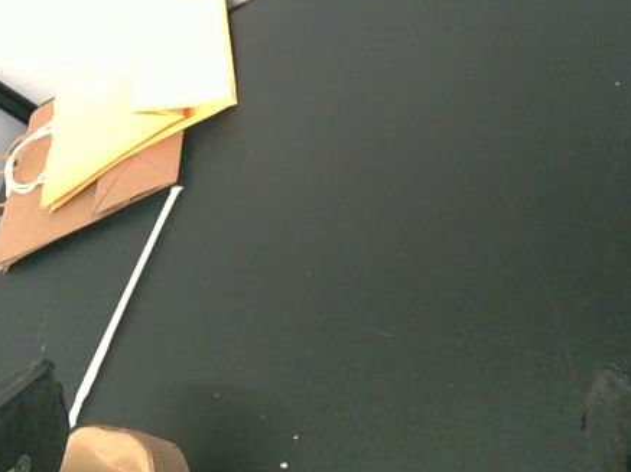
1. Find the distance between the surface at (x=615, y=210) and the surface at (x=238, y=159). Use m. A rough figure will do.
0.32 m
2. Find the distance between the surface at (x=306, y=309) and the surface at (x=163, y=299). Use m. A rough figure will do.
0.16 m
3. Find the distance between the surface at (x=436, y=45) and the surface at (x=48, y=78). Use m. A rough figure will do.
0.68 m
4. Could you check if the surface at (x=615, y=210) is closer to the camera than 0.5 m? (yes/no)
yes
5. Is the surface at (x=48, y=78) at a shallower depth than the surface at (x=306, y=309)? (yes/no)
no
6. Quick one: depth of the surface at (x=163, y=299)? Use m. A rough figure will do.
0.49 m
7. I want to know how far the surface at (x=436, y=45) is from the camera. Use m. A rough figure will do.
0.43 m
